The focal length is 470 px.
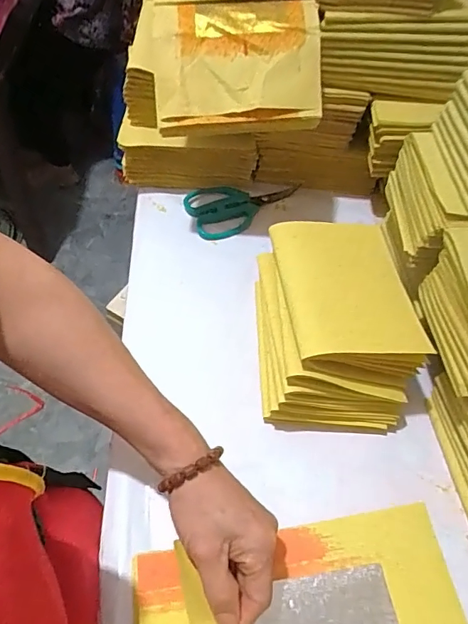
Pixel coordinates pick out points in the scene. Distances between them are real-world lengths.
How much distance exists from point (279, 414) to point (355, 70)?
38.3 centimetres

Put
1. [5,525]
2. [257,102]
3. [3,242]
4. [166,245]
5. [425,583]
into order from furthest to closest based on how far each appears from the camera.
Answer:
1. [166,245]
2. [257,102]
3. [425,583]
4. [3,242]
5. [5,525]

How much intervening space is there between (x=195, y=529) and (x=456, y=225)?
1.026ft

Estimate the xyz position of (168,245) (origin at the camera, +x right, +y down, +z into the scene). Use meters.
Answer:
(-0.082, -0.083, 0.589)

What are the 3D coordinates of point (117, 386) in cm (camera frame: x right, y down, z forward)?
(-7.6, 4.9, 31.1)

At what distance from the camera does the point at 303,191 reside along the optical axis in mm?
644

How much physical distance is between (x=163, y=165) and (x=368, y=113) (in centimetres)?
25.4

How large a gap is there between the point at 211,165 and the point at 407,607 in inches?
19.51

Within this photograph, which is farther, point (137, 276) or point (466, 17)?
point (137, 276)

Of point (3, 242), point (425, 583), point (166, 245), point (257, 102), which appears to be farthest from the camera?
point (166, 245)

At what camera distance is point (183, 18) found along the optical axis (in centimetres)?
46.2

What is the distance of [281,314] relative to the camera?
0.435 metres

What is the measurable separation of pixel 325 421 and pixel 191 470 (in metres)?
0.159

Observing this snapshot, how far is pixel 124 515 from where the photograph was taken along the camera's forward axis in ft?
1.239

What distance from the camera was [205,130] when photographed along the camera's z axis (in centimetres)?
48.1

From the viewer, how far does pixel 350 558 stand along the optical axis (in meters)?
0.364

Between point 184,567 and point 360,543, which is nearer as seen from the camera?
point 184,567

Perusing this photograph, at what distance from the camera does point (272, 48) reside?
0.455 m

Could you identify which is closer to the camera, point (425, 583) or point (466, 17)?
point (425, 583)

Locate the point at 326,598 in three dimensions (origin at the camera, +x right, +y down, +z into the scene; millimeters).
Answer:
(67, 208, 348)

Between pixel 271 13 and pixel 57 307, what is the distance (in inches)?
13.97

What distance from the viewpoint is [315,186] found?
0.641 metres

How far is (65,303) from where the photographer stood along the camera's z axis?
312mm
